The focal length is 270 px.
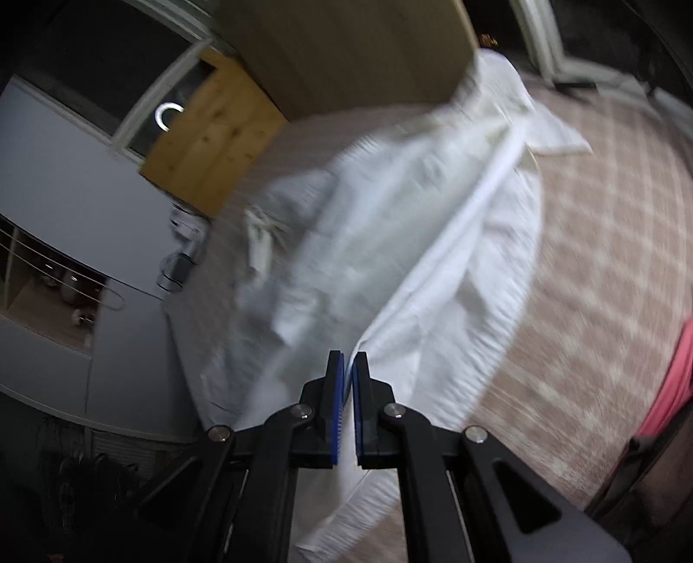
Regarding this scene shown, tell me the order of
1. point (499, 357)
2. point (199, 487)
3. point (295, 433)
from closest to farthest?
point (199, 487), point (295, 433), point (499, 357)

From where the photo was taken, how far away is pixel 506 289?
15.7cm

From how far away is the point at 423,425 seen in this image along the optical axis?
0.215ft

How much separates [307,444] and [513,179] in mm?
229

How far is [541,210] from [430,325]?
0.427 feet

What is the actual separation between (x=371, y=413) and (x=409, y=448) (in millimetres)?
20

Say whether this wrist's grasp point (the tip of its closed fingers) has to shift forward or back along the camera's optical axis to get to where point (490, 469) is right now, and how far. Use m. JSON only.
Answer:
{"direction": "back", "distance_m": 0.083}

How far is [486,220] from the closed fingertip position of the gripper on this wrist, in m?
0.15

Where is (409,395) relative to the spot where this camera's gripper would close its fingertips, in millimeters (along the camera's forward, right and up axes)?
(29, 40, -31)

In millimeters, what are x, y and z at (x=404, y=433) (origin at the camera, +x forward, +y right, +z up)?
(62, 15, -38)

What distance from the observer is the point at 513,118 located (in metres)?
0.17

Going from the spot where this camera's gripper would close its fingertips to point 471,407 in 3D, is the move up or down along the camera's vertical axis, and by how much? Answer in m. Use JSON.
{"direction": "down", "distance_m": 0.036}

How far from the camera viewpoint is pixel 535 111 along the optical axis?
0.17 m

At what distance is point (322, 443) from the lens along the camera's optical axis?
0.206ft

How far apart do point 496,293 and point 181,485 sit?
0.19 m

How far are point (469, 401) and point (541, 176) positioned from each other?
19.4 cm

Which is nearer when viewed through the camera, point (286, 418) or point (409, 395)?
point (286, 418)

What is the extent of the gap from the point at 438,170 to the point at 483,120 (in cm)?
7.6

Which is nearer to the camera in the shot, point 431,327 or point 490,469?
point 490,469

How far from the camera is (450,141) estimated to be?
188mm

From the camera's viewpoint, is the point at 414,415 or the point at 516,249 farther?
the point at 516,249

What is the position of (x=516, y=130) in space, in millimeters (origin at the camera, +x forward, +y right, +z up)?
(168, 151, 143)

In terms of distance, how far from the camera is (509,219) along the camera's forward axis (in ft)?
0.56

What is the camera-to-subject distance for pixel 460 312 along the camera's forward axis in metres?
0.17

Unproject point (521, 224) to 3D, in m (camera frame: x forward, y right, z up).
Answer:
(0.165, 0.132, 0.050)

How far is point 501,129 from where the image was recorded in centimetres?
17.4

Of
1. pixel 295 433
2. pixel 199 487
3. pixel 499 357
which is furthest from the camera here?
pixel 499 357
